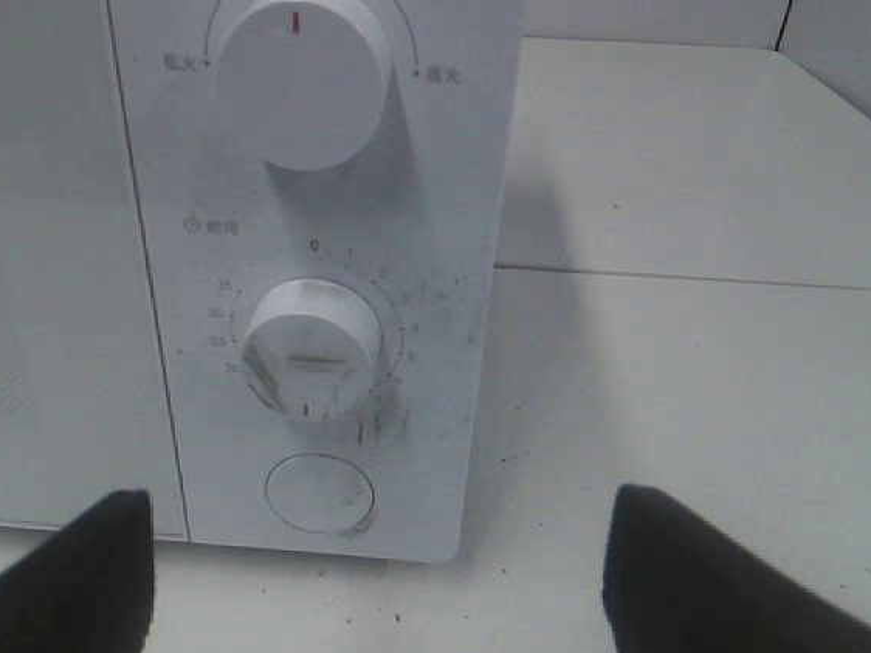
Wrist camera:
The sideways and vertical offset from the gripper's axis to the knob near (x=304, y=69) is 0.015 metres left and 0.067 metres up.
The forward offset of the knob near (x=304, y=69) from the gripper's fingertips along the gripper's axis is 0.071 metres.
